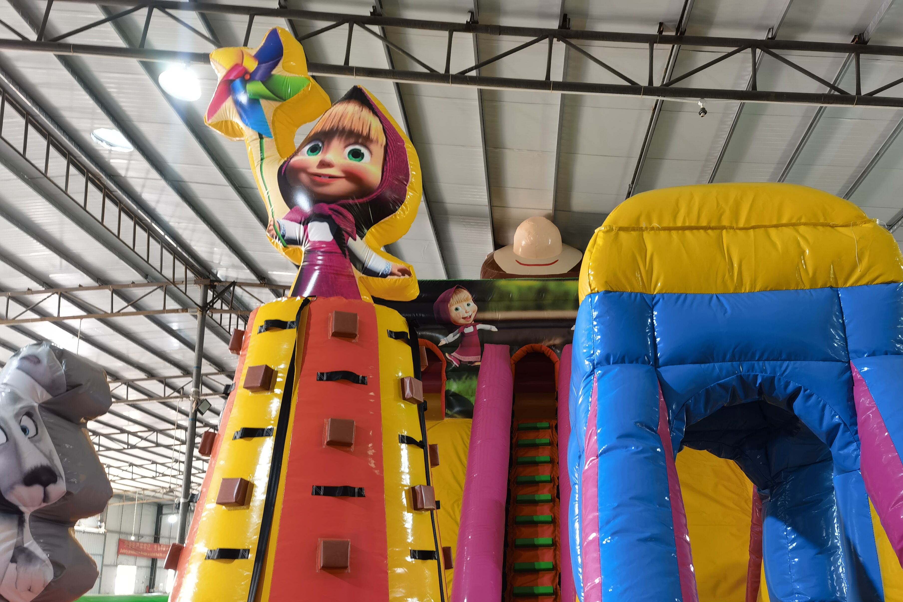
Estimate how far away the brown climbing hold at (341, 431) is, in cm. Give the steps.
Opposite edges: (325, 432), (354, 432)
Actual size ≈ 15.5 cm
Apparent size = 354 − 325 = 29 px
Focal length ≈ 800 px
Distance from the camera = focal length × actual size ÷ apparent size = 800 × 15.5 ÷ 29 = 427.6 cm
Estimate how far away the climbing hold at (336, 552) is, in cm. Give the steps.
Opposite edges: (318, 554), (349, 554)
Actual size ≈ 15.7 cm
Apparent size = 349 − 318 = 31 px
Distance from the camera = focal length × actual size ÷ apparent size = 800 × 15.7 ÷ 31 = 405.2 cm
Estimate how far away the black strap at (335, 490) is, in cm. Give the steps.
Opposite edges: (311, 491), (365, 491)
Actual size ≈ 27.5 cm
Apparent size = 365 − 311 = 54 px
Distance from the camera = focal length × actual size ÷ apparent size = 800 × 27.5 ÷ 54 = 407.4 cm
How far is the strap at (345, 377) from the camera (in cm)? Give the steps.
Opposite edges: (317, 374), (367, 379)
Actual size ≈ 27.7 cm
Apparent size = √((367 − 317)² + (379 − 374)²) = 50 px
Distance from the camera = focal length × actual size ÷ apparent size = 800 × 27.7 ÷ 50 = 443.2 cm
